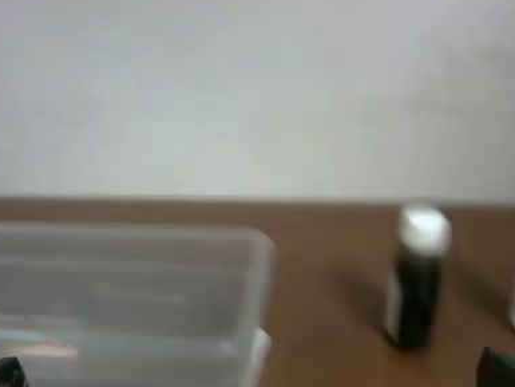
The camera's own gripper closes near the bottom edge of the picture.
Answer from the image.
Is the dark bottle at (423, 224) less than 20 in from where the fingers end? Yes
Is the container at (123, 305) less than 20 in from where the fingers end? Yes
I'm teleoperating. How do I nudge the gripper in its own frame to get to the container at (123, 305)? 3.9 in to the left, 6.1 in down, 9.6 in forward
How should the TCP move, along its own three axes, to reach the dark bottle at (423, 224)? 5.2 in to the right, 2.3 in down, 8.2 in forward
